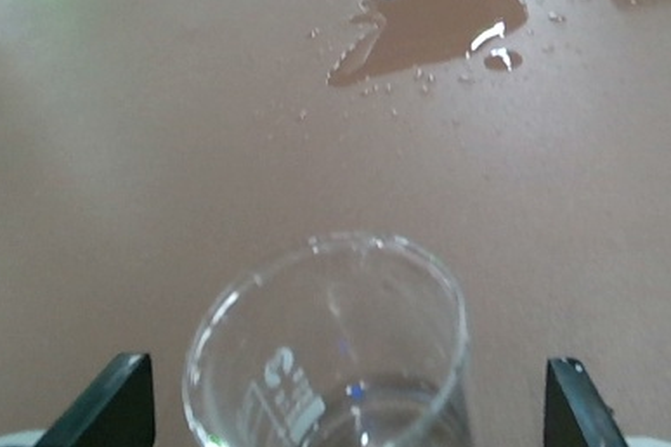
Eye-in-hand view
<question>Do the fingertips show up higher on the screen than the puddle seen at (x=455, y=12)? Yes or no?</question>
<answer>No</answer>
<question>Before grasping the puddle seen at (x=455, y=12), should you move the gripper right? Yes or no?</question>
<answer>Yes</answer>
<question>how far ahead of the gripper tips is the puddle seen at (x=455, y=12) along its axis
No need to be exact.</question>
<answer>8 inches</answer>
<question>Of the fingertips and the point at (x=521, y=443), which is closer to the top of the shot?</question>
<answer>The fingertips</answer>
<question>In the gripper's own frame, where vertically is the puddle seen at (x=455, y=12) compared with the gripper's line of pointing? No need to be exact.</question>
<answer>Up 4 inches</answer>
